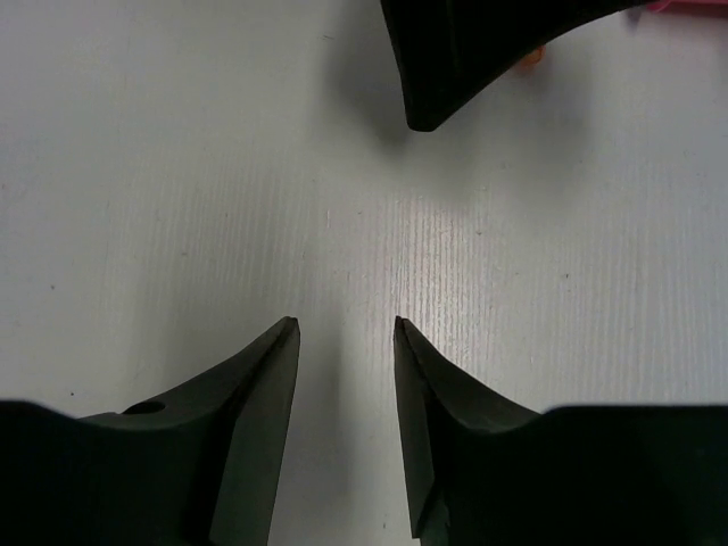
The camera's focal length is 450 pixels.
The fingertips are 8.6 cm off the table.
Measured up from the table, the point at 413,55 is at 7.2 cm.
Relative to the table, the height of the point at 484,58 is 8.5 cm.
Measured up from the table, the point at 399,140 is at 0.0 cm.
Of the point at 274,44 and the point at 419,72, the point at 419,72 is higher.
